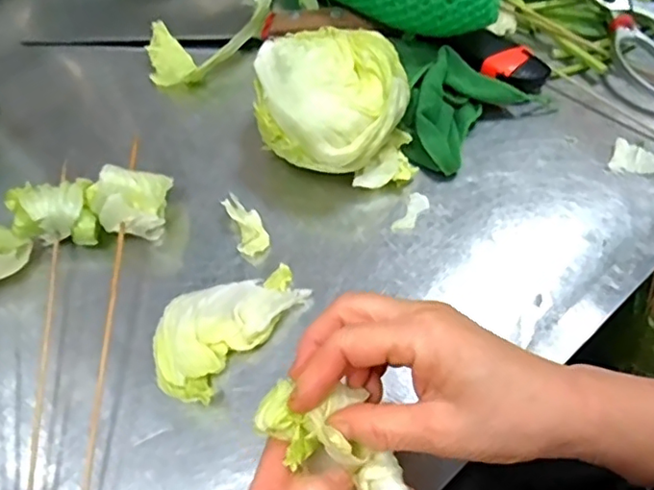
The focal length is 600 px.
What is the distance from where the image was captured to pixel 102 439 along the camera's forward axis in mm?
379

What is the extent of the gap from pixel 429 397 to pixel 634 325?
0.66 metres

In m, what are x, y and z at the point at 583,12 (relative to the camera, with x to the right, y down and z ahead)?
(0.234, -0.213, 0.544)

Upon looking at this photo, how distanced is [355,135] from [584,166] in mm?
186

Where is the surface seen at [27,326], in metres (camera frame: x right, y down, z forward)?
(-0.211, 0.057, 0.421)

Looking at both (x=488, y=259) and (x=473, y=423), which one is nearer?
(x=473, y=423)

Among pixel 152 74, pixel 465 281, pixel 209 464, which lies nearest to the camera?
pixel 209 464

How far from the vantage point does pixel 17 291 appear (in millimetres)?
432

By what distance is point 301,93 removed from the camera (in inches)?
16.50

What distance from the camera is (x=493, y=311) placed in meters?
0.41

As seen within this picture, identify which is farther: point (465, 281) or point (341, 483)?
point (465, 281)

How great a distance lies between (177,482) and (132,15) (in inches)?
17.64

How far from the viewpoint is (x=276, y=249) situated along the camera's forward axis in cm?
44.5

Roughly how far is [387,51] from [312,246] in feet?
0.50

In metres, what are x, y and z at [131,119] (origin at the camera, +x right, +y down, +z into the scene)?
(-0.168, -0.108, 0.512)

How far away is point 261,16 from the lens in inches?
21.17

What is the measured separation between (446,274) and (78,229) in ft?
0.87

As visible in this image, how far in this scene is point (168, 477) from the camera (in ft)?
1.20

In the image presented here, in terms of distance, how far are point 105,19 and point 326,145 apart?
312 mm

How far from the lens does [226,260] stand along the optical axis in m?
0.44

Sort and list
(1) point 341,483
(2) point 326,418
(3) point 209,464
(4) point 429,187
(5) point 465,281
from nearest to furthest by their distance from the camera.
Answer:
(1) point 341,483 < (2) point 326,418 < (3) point 209,464 < (5) point 465,281 < (4) point 429,187

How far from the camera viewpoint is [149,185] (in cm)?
42.4

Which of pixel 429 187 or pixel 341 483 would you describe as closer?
pixel 341 483
